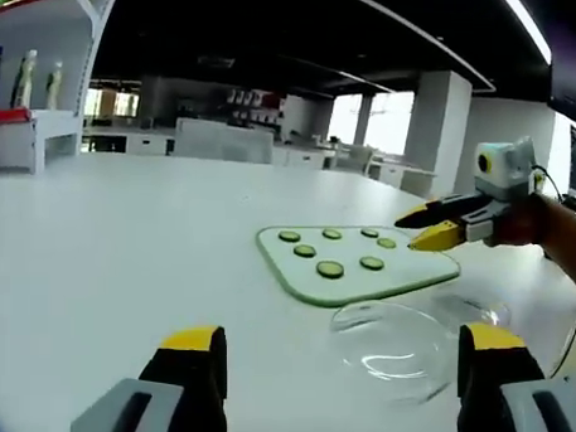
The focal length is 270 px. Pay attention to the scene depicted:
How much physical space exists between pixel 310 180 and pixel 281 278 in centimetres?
70.8

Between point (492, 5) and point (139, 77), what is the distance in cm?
641.1

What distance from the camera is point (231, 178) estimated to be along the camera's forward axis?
78.6cm

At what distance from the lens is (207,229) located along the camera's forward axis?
0.388m

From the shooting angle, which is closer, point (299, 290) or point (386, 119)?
point (299, 290)

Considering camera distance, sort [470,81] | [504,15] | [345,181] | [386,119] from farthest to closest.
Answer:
[386,119], [470,81], [504,15], [345,181]

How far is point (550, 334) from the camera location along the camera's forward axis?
6.80 inches

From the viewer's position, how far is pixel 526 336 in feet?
0.595

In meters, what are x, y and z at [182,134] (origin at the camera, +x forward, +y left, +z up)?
(1.113, 0.497, 0.357)

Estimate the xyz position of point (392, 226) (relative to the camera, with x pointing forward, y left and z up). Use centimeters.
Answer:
(53.7, -22.1, -2.3)

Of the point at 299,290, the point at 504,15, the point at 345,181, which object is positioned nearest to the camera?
the point at 299,290

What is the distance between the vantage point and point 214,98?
5393 millimetres

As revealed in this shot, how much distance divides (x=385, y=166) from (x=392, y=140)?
2.681 m

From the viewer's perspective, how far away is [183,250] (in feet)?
1.035

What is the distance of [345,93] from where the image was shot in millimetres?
5659

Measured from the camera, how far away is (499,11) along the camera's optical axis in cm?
154.9

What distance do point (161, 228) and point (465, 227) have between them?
395mm

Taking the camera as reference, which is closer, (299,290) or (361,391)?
(361,391)

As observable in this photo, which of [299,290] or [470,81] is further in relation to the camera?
[470,81]

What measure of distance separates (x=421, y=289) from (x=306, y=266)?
147mm

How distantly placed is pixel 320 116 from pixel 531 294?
20.507ft

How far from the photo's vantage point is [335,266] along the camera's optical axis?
1.023 feet

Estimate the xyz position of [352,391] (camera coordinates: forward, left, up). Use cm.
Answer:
(15.1, -3.7, -12.2)
